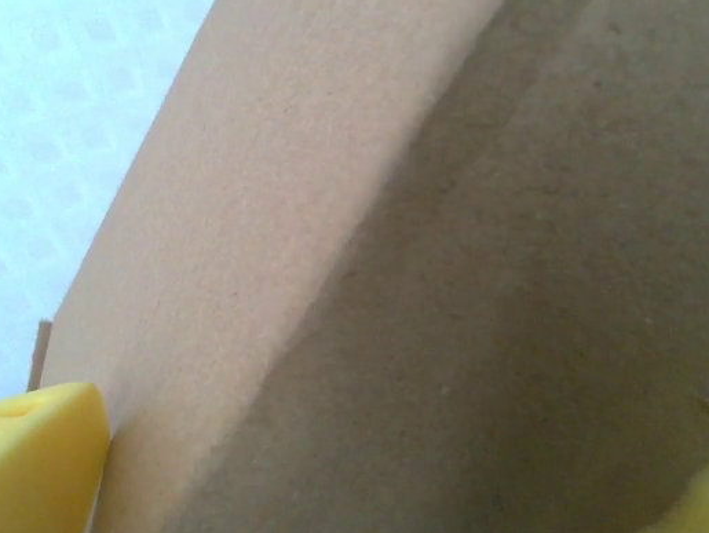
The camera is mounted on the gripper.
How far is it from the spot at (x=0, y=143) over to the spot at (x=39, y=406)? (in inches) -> approximately 20.1 inches
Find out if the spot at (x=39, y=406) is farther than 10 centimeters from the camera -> nope
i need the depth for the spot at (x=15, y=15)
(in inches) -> approximately 17.8 inches
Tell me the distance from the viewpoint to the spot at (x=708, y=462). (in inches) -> approximately 2.5 inches
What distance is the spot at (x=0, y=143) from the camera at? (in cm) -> approximately 48.3 centimeters
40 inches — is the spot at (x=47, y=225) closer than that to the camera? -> yep
